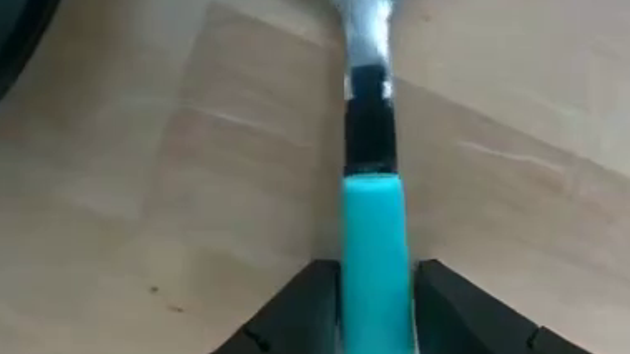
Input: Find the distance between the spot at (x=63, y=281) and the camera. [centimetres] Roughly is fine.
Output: 11 centimetres or so.
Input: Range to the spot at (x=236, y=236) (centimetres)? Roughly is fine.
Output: Roughly 10 centimetres from the viewpoint.
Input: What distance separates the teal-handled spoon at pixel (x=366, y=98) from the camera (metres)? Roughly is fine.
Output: It's roughly 0.09 metres from the lens.
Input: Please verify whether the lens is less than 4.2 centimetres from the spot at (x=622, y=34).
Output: no
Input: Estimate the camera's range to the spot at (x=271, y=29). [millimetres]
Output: It's about 90 millimetres away.
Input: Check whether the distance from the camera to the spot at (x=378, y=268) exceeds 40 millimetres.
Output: yes
